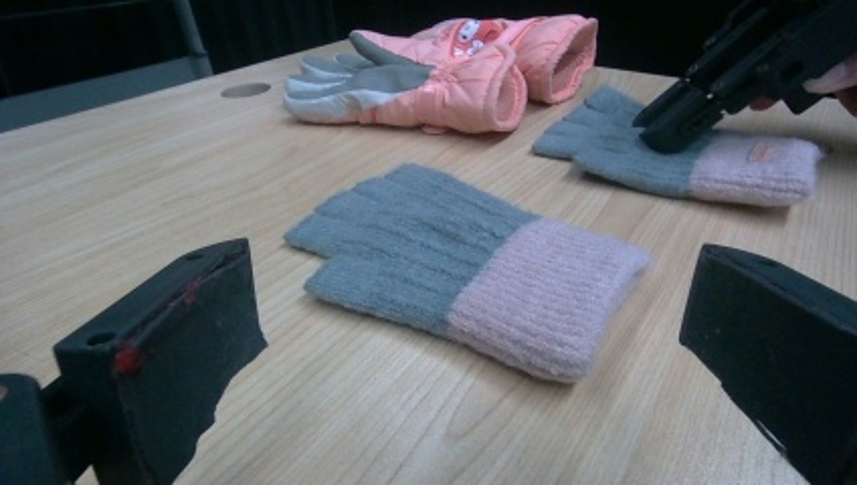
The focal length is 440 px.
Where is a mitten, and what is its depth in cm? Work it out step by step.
Position in the image: (736, 166)
Endpoints: (559, 121), (813, 190)
Span in the image = sqrt((813 - 559)^2 + (190 - 121)^2) = 263 px
True span: about 15.4 cm
Depth = focal length * true span / span in the image = 440 * 15.4 / 263 = 25.8 cm
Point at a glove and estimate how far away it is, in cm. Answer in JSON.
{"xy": [451, 263], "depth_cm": 18.4}
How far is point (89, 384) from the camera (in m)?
0.055
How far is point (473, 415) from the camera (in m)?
0.141
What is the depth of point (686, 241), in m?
0.212
